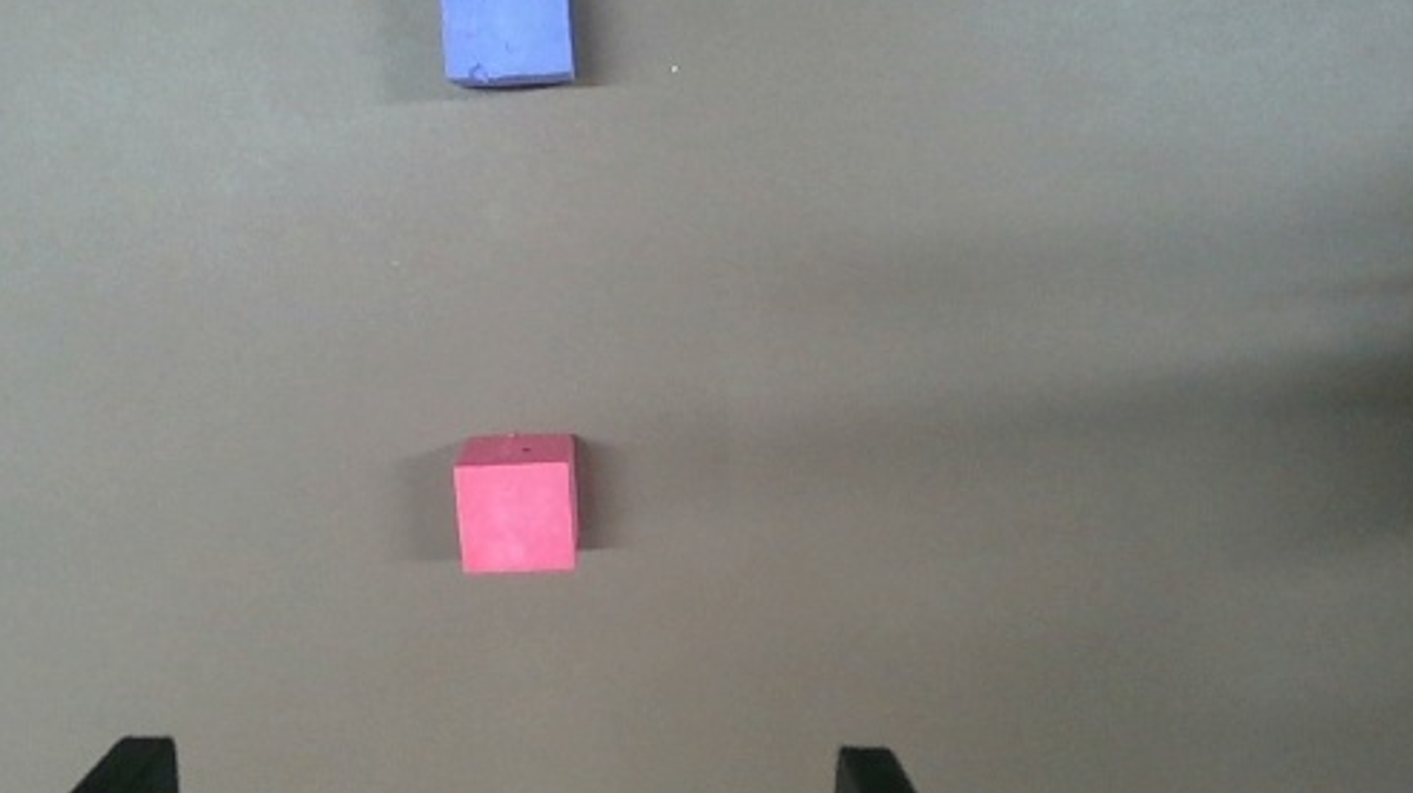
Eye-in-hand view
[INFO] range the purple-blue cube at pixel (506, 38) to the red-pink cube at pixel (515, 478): 219 millimetres
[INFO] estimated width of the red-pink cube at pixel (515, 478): 61 millimetres
